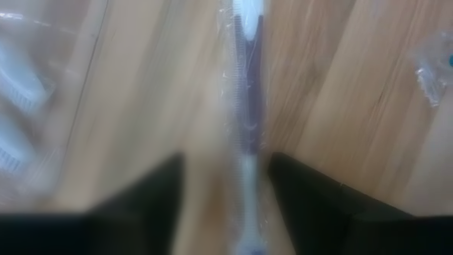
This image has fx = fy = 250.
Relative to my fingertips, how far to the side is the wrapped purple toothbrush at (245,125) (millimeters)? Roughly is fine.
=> right 4
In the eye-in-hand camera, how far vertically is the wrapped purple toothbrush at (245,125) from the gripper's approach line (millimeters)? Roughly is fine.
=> up 19
